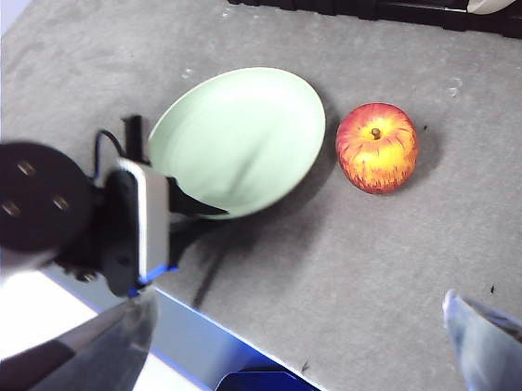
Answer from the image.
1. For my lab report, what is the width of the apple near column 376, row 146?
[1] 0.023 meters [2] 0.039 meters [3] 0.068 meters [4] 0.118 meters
3
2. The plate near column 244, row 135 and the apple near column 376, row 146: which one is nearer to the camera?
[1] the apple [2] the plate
1
